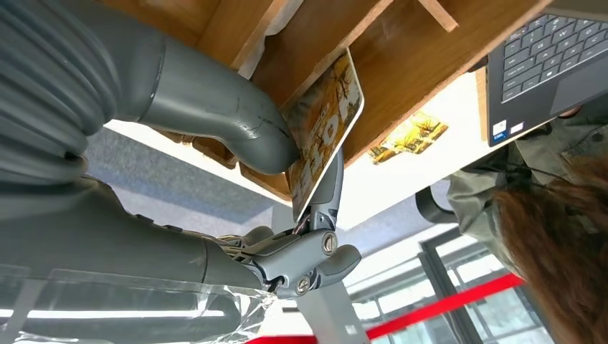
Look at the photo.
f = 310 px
> Say whether the spot at (593, 145) is located less than 400 millimetres from the camera that shot this.
No.
